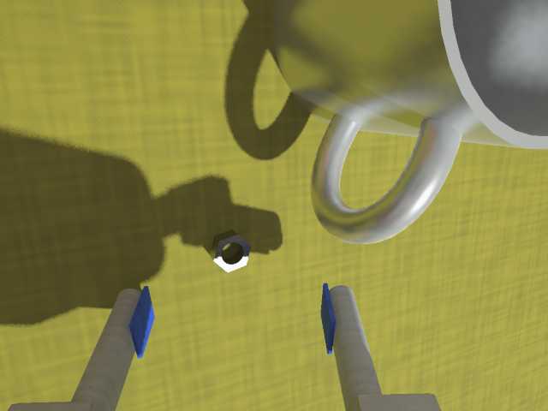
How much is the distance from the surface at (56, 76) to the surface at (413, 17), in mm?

99

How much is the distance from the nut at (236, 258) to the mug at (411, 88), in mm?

88

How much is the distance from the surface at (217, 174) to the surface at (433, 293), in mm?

131

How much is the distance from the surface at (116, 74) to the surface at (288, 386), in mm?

146

